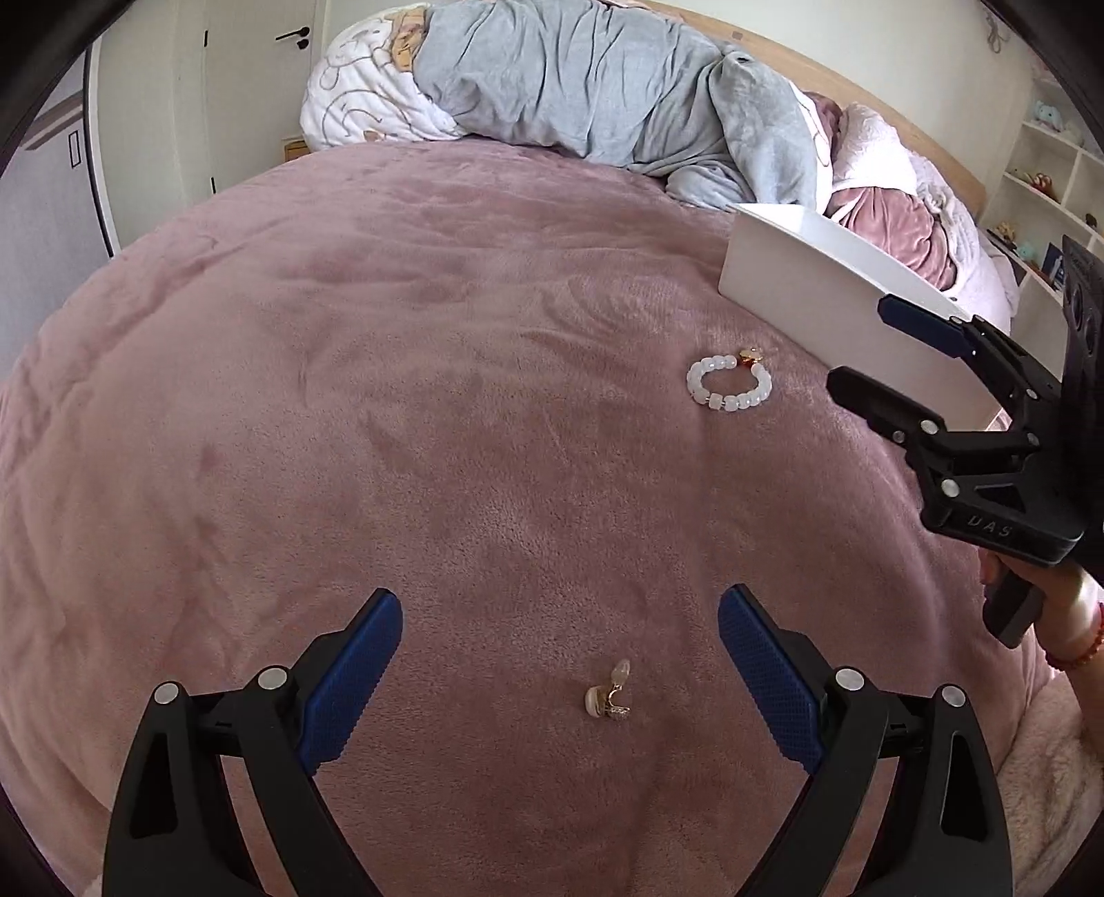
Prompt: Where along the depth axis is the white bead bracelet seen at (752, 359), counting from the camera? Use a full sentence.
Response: The white bead bracelet seen at (752, 359) lies at roughly 11.6 in from the camera.

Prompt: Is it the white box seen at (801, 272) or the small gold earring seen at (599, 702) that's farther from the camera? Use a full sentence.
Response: Given the white box seen at (801, 272) and the small gold earring seen at (599, 702), the farther one from the lens is the white box.

